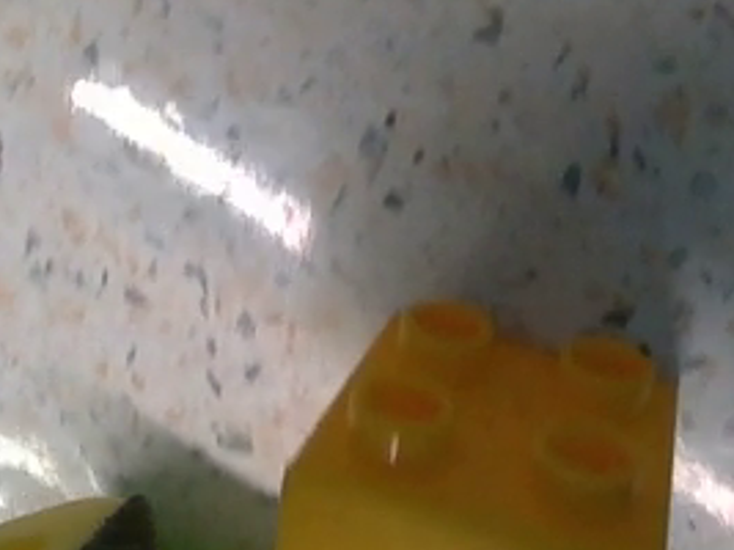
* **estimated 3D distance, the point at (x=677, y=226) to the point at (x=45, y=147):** 7 cm
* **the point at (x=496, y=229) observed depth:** 11 cm
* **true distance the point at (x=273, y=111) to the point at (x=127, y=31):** 2 cm
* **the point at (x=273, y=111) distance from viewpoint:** 11 cm
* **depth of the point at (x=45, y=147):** 12 cm
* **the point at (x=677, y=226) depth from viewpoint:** 10 cm
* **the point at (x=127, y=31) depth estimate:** 12 cm
